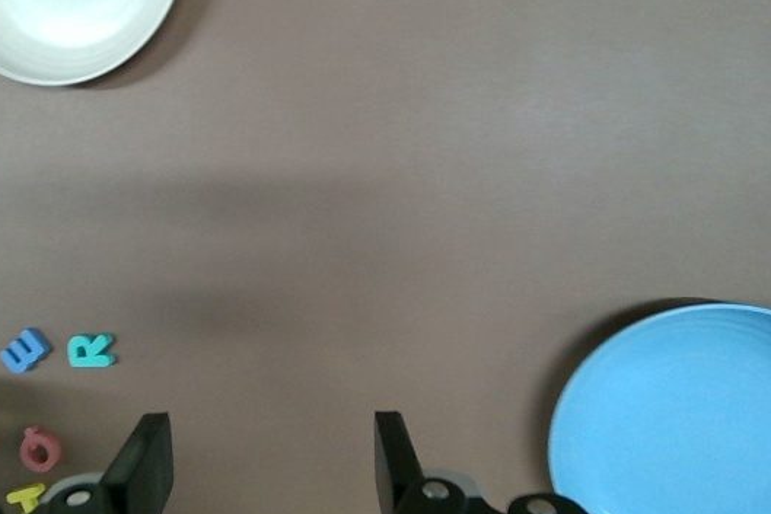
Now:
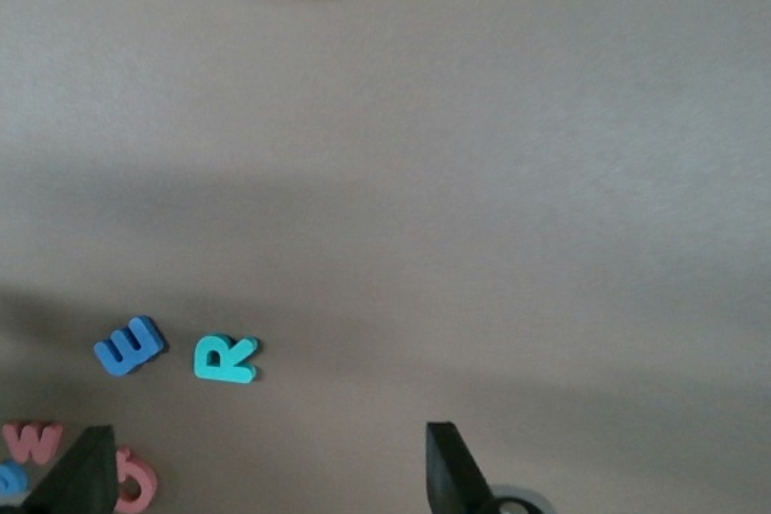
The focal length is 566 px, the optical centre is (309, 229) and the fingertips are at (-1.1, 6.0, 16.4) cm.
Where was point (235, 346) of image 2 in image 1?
[94, 341]
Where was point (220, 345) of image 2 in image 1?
[84, 342]
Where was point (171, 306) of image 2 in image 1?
[45, 318]
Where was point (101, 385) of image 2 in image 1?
[8, 381]
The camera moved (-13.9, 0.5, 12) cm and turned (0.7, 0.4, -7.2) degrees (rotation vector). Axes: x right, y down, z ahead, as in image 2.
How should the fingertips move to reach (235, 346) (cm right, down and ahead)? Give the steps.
In image 1: (94, 341)
Lens distortion: small
Corrected for the turn = (94, 341) rotated by (-0.7, -0.4, 7.2) degrees = (76, 320)
Disparity in x = 76 − 235 = -159 px
Pixels from centre = 76 − 309 = -233 px
Depth = (focal length × move right − pixels from centre × move ahead) / disparity = (566 × (-13.9) − (-233) × 12) / (-159) = (-7867.4 − (-2796)) / (-159) = -5071.4 / (-159) = 31.9 cm
Right of the camera = (x − centre x) × depth / focal length = (235 − 309) × 31.9 / 566 = -4.2 cm
Down from the camera = (y − centre y) × depth / focal length = (346 − 229) × 31.9 / 566 = 6.6 cm
From the fingertips = (right, down, depth) − fingertips = (-4.2, 6.6, 31.9) − (-1.1, 6.0, 16.4) = (-3.1, 0.6, 15.5) cm
Between the fingers? no
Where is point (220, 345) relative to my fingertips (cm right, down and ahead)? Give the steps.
In image 1: (84, 342)
Lens distortion: small
Corrected for the turn = (84, 342) rotated by (-0.7, -0.4, 7.2) degrees = (66, 320)
Disparity in x = 66 − 220 = -154 px
Pixels from centre = 66 − 309 = -243 px
Depth = (focal length × move right − pixels from centre × move ahead) / disparity = (566 × (-13.9) − (-243) × 12) / (-154) = (-7867.4 − (-2916)) / (-154) = -4951.4 / (-154) = 32.2 cm
Right of the camera = (x − centre x) × depth / focal length = (220 − 309) × 32.2 / 566 = -5.1 cm
Down from the camera = (y − centre y) × depth / focal length = (345 − 229) × 32.2 / 566 = 6.6 cm
From the fingertips = (right, down, depth) − fingertips = (-5.1, 6.6, 32.2) − (-1.1, 6.0, 16.4) = (-4.0, 0.6, 15.8) cm
Between the fingers? no
